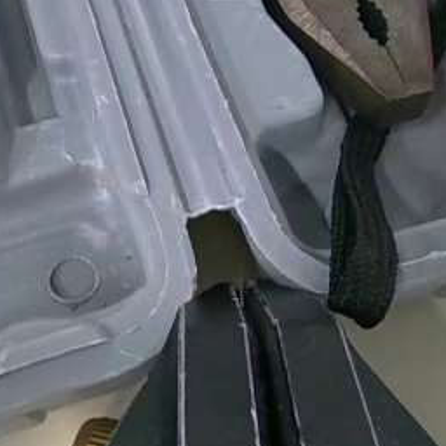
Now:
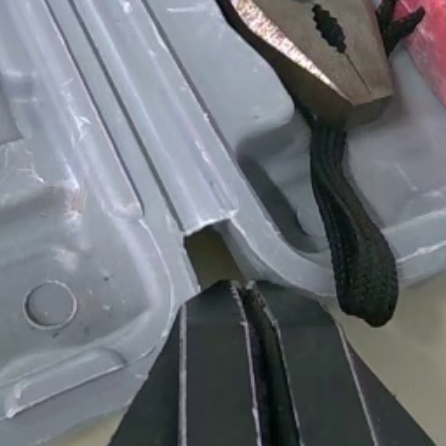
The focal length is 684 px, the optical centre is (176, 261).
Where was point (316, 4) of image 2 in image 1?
out of view
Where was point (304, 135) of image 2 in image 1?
[339, 128]
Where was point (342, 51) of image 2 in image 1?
[383, 44]
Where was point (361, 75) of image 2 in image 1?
[400, 69]
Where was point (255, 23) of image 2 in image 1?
[295, 13]
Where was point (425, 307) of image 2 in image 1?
out of view
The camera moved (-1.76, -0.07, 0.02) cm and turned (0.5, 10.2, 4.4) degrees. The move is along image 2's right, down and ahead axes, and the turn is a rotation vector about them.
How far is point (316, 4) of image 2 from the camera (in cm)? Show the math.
In image 1: out of view, so can't triangulate
Depth ≈ 12.1 cm
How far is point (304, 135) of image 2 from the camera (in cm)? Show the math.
In image 1: (339, 128)
Lens distortion: small
With the camera's turn undone = (339, 128) rotated by (-0.5, -10.2, -4.4) degrees = (204, 130)
Disparity in x = 204 − 304 = -100 px
Pixels from centre = 204 − 176 = 28 px
Depth = (focal length × move right − pixels from centre × move ahead) ÷ disparity = (684 × (-1.76) − 28 × 0.02) ÷ (-100) = (-1203.84 − 0.56) ÷ (-100) = -1204.4 ÷ (-100) = 12.0 cm
